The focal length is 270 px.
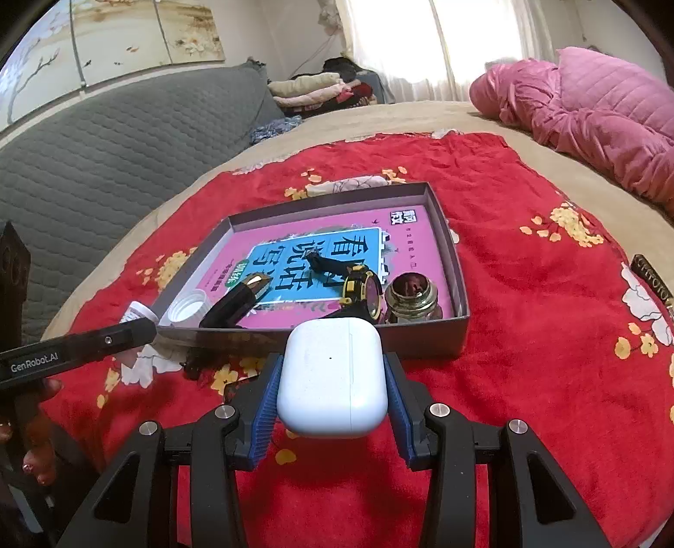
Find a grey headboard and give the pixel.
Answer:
(101, 145)

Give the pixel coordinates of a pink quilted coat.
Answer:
[600,114]

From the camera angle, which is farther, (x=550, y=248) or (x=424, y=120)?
(x=424, y=120)

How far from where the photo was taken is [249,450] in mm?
61

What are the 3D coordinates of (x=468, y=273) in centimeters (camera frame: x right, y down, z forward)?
(11.9, -0.2, 22.2)

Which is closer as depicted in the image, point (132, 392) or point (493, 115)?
point (132, 392)

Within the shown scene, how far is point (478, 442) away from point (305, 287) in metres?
0.211

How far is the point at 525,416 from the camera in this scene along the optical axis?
0.113 m

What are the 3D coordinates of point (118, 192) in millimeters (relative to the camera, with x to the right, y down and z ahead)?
(-710, -282, 629)

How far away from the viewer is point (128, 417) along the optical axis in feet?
0.564

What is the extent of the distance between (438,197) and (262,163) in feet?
1.854

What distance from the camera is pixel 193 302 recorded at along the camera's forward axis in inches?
10.44

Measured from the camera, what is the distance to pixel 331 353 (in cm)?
10.5

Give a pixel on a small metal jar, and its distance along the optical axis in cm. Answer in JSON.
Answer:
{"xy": [413, 297], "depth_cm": 16.7}

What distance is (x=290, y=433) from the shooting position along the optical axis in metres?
0.152

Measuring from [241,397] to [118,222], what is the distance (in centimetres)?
88.4

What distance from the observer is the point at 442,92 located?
2.073 meters

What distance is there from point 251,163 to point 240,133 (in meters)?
0.622

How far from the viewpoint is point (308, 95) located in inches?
62.86

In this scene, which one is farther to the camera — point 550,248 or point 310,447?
point 550,248
